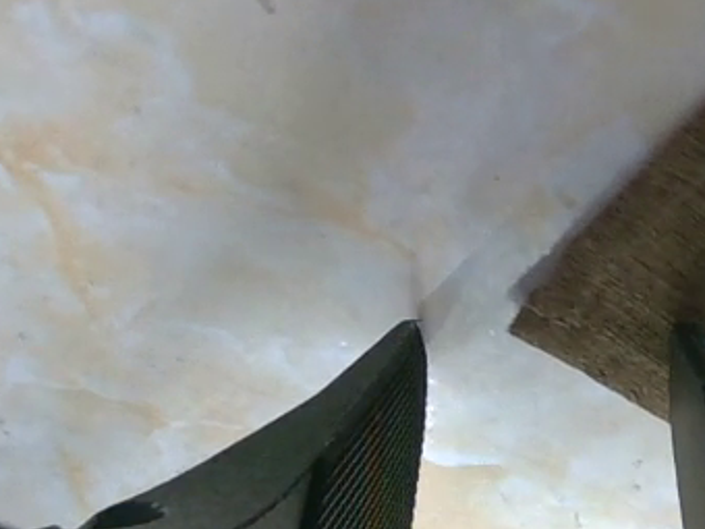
depth of pixel (x=365, y=148): 14 cm
depth of pixel (x=349, y=395): 11 cm
depth of pixel (x=444, y=521): 18 cm
pixel (x=59, y=258) camera depth: 16 cm
shallower of pixel (x=455, y=169) and pixel (x=314, y=316): Pixel (x=455, y=169)
measured depth of pixel (x=268, y=1): 13 cm
